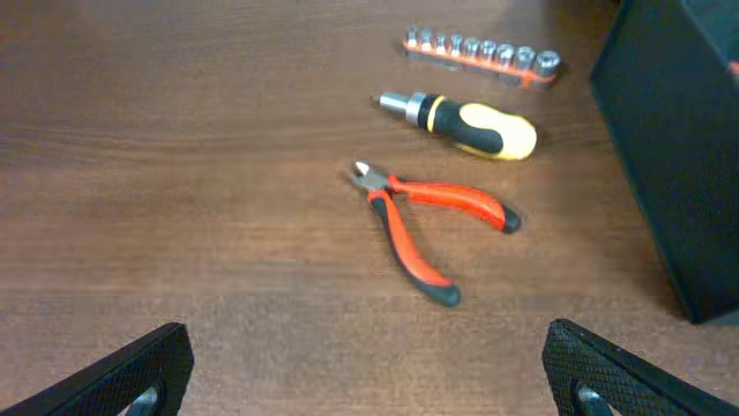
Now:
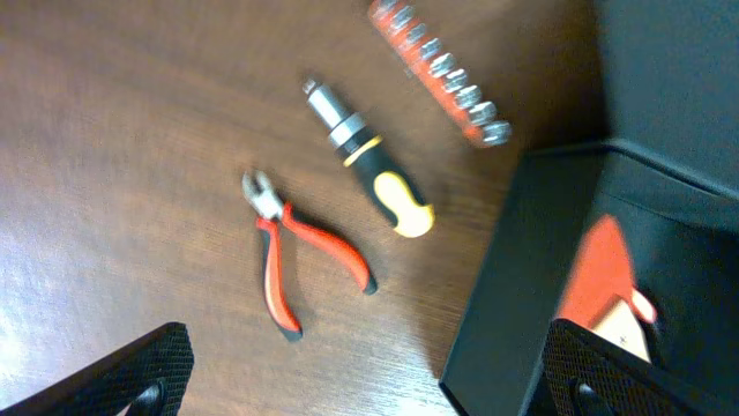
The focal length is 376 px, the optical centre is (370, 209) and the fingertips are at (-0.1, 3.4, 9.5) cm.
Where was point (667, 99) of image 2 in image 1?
out of view
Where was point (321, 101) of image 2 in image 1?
[387, 99]
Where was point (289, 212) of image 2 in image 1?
[394, 179]
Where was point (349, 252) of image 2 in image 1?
[469, 190]
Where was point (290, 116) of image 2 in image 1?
[370, 126]
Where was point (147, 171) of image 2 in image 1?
[265, 199]
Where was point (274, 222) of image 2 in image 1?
[384, 190]
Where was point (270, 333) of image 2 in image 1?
[423, 313]
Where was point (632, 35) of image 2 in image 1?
out of view
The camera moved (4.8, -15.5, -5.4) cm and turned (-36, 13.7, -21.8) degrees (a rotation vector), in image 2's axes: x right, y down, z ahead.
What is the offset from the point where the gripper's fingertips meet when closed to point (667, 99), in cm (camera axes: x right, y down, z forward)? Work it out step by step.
Same point in image 1: out of view, so can't triangulate
Estimated depth ≈ 21.8 cm
Right of the camera ≈ 17.5 cm
Down from the camera ≈ -6.4 cm
Offset = (right, down, depth) − fingertips = (17.5, -6.4, 21.8) − (-0.1, 3.4, 9.5) = (17.6, -9.8, 12.3) cm
Between the fingers? no
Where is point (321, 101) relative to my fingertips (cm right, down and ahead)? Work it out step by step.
Same point in image 1: (387, 99)
Lens distortion: small
Corrected for the turn = (387, 99) rotated by (36, -13.7, 21.8) degrees = (405, -266)
Disparity in y = -266 − 101 = -367 px
Pixels from centre = -266 − 209 = -475 px
Depth = (focal length × move down − pixels from centre × move ahead) ÷ disparity = (376 × (-15.5) − (-475) × (-5.4)) ÷ (-367) = (-5828 − 2565) ÷ (-367) = -8393 ÷ (-367) = 22.9 cm
Right of the camera = (x − centre x) × depth ÷ focal length = (321 − 370) × 22.9 ÷ 376 = -3.0 cm
Down from the camera = (y − centre y) × depth ÷ focal length = (101 − 209) × 22.9 ÷ 376 = -6.6 cm
Offset = (right, down, depth) − fingertips = (-3.0, -6.6, 22.9) − (-0.1, 3.4, 9.5) = (-2.9, -10.0, 13.4) cm
Between the fingers? no
